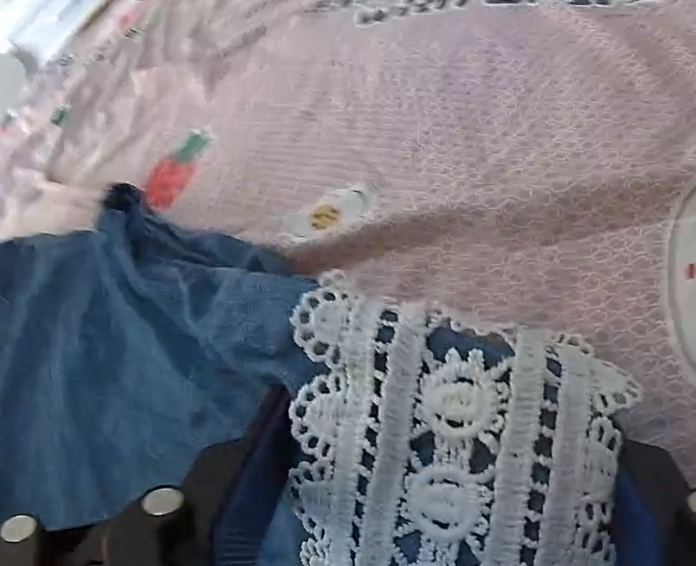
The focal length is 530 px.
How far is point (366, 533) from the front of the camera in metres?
0.09

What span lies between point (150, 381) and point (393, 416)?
0.13m

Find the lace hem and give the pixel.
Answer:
[458, 526]

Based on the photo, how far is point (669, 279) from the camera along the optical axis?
11.3cm

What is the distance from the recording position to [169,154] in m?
0.32

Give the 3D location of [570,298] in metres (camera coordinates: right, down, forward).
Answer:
(0.057, 0.004, 0.127)

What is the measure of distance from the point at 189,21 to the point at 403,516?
1.617 ft

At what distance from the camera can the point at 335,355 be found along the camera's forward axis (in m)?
0.10

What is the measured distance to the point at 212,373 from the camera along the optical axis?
0.17m

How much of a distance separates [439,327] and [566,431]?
0.101 ft

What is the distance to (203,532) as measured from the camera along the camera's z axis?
0.07 metres

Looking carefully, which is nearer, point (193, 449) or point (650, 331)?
point (650, 331)

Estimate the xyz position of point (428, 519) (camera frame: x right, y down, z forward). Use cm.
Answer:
(1.3, 4.1, 8.5)

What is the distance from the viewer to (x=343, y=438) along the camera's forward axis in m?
0.10

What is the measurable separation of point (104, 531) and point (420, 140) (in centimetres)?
16.8

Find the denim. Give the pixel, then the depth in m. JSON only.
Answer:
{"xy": [95, 353], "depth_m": 0.221}

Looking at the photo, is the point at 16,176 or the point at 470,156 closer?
the point at 470,156

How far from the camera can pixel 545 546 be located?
78 mm

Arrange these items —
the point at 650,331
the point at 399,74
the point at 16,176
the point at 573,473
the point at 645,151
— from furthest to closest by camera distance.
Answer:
the point at 16,176, the point at 399,74, the point at 645,151, the point at 650,331, the point at 573,473
